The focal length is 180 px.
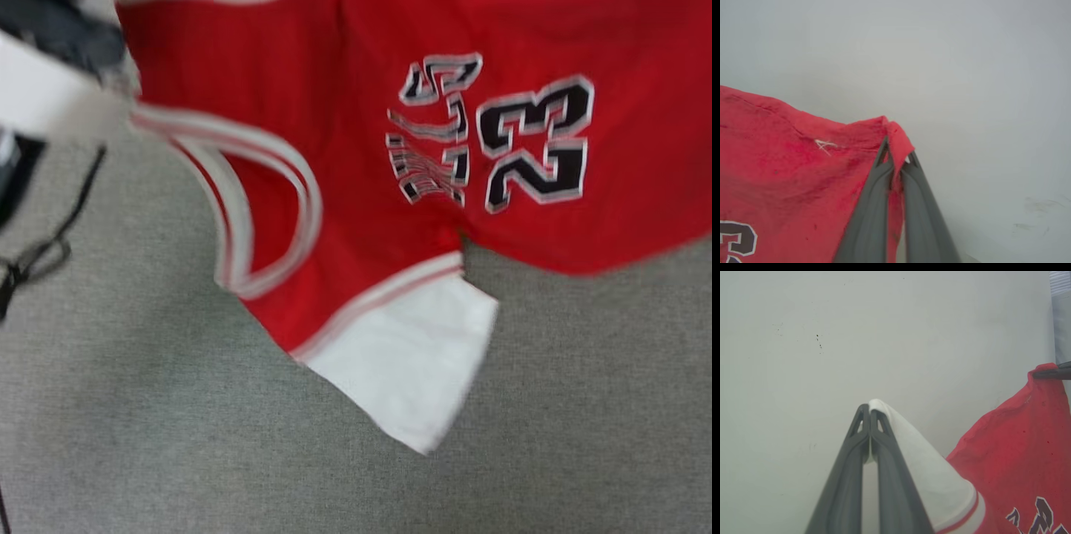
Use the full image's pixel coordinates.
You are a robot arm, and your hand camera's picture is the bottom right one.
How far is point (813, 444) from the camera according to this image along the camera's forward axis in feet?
1.522

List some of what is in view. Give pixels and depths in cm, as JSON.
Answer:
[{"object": "plain pale wall", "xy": [789, 362], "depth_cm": 41.2}]

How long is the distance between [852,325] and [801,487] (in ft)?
1.497

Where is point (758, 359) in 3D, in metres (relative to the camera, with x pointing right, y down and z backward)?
(-0.320, -0.103, -0.383)

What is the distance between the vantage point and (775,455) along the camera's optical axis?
429 mm

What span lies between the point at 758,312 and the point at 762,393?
0.193m

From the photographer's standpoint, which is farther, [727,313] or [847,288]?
[847,288]

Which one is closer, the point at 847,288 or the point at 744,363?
the point at 744,363

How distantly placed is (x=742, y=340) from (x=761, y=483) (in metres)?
0.357

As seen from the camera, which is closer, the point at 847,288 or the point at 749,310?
the point at 749,310

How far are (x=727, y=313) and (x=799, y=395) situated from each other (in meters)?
0.243

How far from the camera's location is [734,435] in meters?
0.385

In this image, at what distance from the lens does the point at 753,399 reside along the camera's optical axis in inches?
15.59

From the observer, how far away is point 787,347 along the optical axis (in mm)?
406

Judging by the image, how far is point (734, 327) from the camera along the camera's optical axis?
356 mm

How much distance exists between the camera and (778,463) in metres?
0.432

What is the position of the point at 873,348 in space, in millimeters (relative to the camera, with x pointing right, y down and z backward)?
(-61, -151, -493)

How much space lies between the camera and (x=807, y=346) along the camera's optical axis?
425 mm
